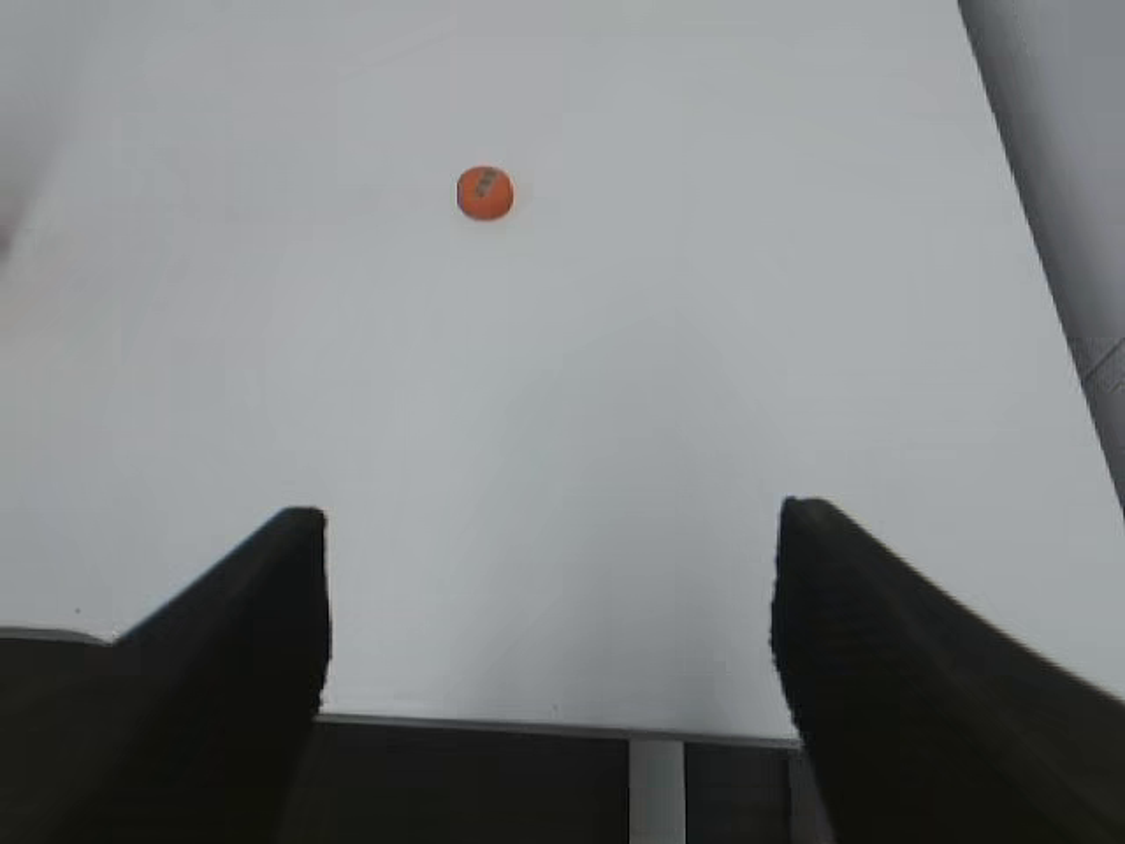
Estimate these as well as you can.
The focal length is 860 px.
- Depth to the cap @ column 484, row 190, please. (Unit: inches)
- 17.6 in.
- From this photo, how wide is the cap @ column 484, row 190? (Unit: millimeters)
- 30 mm.
